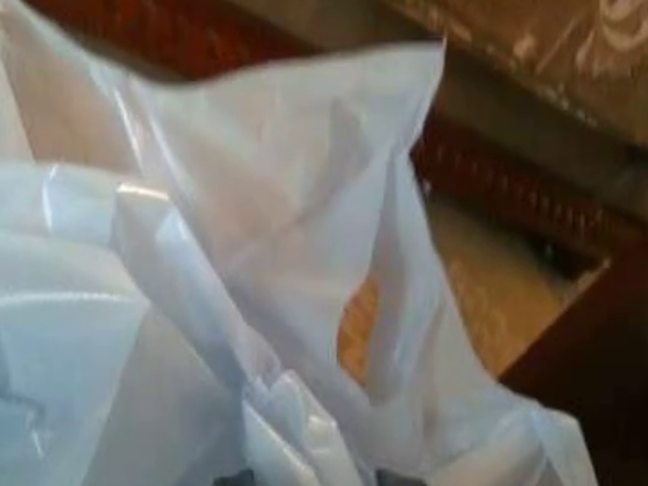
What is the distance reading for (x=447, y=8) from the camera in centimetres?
66.7

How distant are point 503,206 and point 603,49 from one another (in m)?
0.297

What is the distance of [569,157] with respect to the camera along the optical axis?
1.041 m

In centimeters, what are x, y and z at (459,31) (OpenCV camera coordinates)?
(15.4, -18.0, 69.3)

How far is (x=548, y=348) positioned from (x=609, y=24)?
0.357 metres

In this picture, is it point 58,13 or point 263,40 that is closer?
point 58,13

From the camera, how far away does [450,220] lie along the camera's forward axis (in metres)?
1.073

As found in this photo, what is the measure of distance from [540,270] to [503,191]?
25.1 centimetres

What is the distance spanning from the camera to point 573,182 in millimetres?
1088

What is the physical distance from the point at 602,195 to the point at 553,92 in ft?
1.359

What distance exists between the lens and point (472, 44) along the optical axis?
709mm

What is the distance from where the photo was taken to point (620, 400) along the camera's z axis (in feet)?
1.794

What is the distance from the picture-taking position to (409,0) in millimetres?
650

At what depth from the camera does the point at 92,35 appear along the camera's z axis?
655 millimetres

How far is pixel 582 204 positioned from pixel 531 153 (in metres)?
0.187

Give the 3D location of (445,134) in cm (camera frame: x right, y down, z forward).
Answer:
(18.3, -12.3, 91.7)

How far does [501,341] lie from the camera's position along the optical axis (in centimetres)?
99.9

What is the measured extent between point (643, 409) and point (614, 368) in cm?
3.7

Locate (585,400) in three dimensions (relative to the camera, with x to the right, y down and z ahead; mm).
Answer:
(250, 114, 566)

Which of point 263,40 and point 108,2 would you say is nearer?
point 108,2
